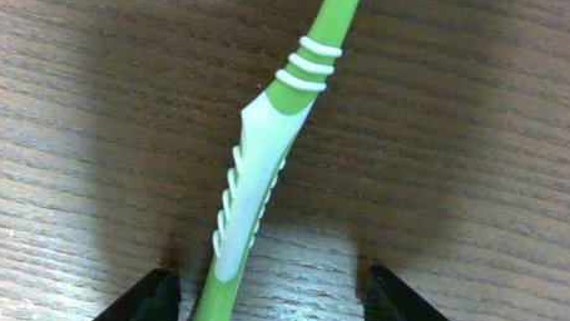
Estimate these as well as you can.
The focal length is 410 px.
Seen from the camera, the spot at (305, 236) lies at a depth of 9 cm.
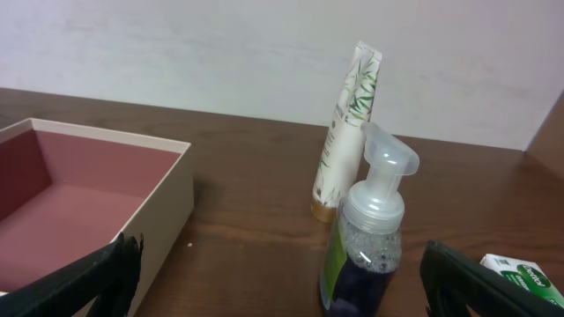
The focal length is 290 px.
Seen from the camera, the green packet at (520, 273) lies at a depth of 28 cm.
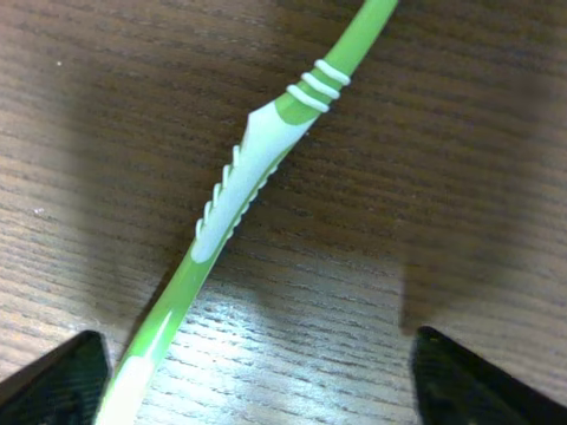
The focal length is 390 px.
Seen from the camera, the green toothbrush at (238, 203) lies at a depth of 9 cm.
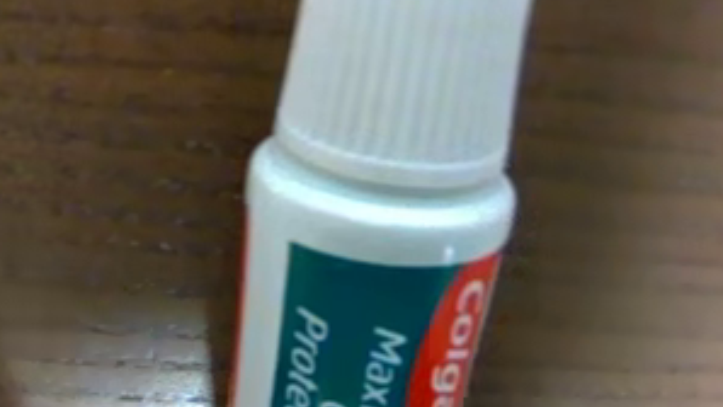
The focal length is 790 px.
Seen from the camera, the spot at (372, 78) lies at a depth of 6 cm.
